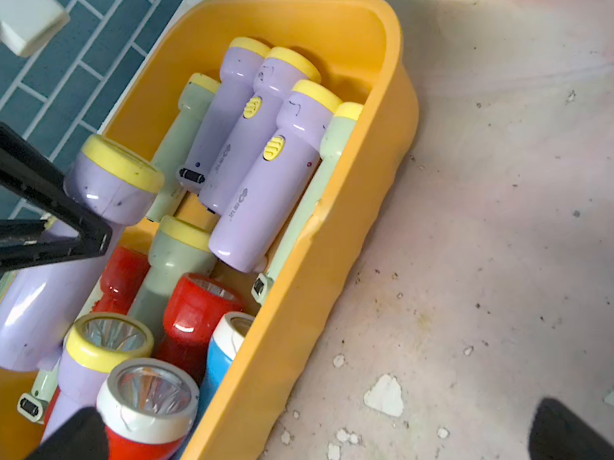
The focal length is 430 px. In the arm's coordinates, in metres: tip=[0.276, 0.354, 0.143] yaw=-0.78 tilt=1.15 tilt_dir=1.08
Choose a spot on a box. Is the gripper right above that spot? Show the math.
Box: at (351, 44)
Where the gripper would land: (475, 459)
Offset right in the picture: about -0.022 m
Offset up in the picture: about 0.217 m
Picture right, in the arm's axes = (cos(yaw), sin(yaw)) = (cos(-0.78), sin(-0.78)) = (0.711, -0.703)
Picture up, in the arm's axes = (-sin(yaw), cos(yaw)) = (0.703, 0.711)
Move = offset right * picture right + offset up * picture up = -0.022 * (0.711, -0.703) + 0.217 * (0.703, 0.711) = (0.137, 0.170) m
Goal = tip + move = (0.276, 0.354) + (0.137, 0.170) = (0.413, 0.524) m
Length of the move = sqrt(0.137^2 + 0.170^2) = 0.218 m
Lined up (within 0.02 m)? 0.218 >= 0.02, so no
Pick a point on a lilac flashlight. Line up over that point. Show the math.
Lilac flashlight: at (60, 289)
Where the gripper would land: (475, 459)
Offset right in the picture: about -0.176 m
Offset up in the picture: about 0.071 m
Picture right, in the arm's axes = (cos(yaw), sin(yaw)) = (cos(-0.78), sin(-0.78)) = (0.711, -0.703)
Picture up, in the arm's axes = (-sin(yaw), cos(yaw)) = (0.703, 0.711)
Move = offset right * picture right + offset up * picture up = -0.176 * (0.711, -0.703) + 0.071 * (0.703, 0.711) = (-0.075, 0.174) m
Goal = tip + move = (0.276, 0.354) + (-0.075, 0.174) = (0.201, 0.528) m
Length of the move = sqrt((-0.075)^2 + 0.174^2) = 0.189 m
Already lined up (within 0.02 m)? 0.189 >= 0.02, so no
